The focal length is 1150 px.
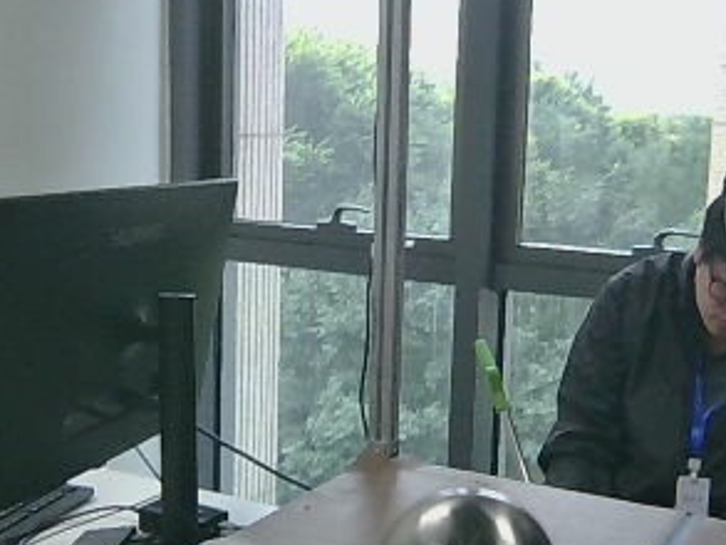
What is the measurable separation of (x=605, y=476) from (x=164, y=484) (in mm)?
704

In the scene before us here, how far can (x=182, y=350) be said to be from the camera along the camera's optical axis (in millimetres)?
1275

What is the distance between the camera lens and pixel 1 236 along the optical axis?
3.514 ft

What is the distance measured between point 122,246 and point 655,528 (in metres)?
0.658

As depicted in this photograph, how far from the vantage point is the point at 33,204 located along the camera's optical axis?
1.107 meters

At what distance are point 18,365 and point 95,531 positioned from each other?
337mm

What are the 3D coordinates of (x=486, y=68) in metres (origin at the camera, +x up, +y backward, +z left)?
(0.496, -2.795, -0.301)

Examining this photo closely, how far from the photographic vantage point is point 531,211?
112.08 inches

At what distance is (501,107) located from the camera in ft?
9.214

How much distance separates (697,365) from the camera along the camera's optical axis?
167.8 cm

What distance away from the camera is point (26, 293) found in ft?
3.674

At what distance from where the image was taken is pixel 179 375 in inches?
50.30

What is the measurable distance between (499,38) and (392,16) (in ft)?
4.635

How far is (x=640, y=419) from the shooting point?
170.1 centimetres

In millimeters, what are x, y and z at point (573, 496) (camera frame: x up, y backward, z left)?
(-266, -1358, -250)

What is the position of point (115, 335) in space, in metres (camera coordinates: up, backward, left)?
(-0.070, -1.278, 0.272)

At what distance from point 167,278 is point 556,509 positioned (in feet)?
1.721
